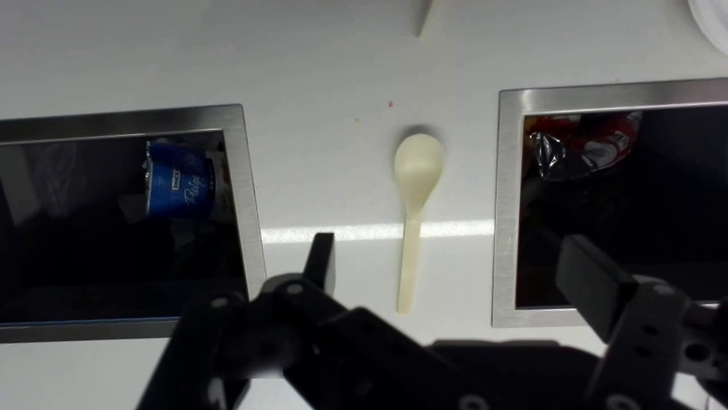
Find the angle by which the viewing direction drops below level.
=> 74°
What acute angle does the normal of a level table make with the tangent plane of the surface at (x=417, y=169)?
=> 81°
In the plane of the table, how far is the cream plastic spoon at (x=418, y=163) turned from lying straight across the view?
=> 89°
